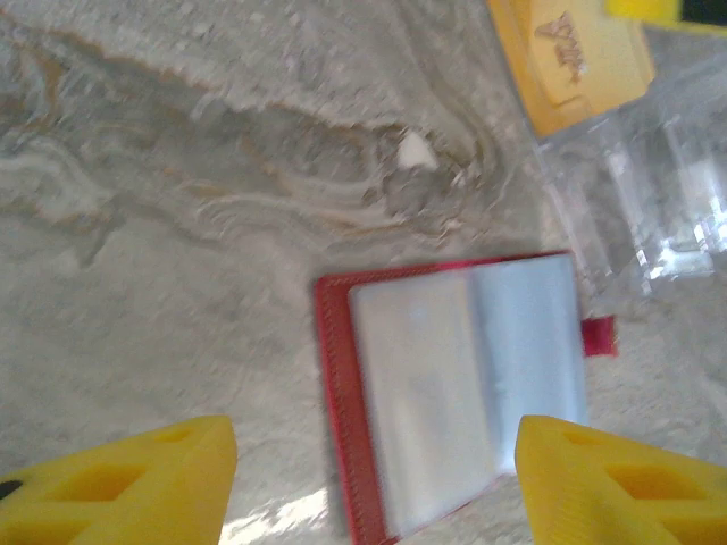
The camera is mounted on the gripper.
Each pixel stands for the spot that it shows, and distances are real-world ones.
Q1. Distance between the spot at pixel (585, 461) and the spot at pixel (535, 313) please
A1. 0.149 m

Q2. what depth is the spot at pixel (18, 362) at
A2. 0.118 m

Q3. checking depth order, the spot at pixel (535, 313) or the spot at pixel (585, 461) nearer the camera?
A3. The spot at pixel (585, 461)

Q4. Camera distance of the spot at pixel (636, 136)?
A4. 0.306 m

